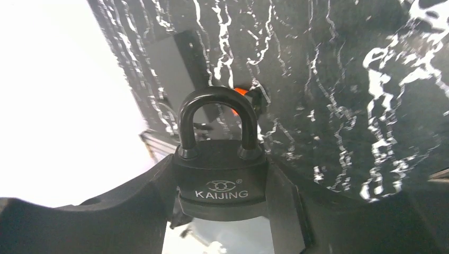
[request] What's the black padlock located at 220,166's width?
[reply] about 0.054 meters
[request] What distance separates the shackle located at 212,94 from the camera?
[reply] about 0.117 meters
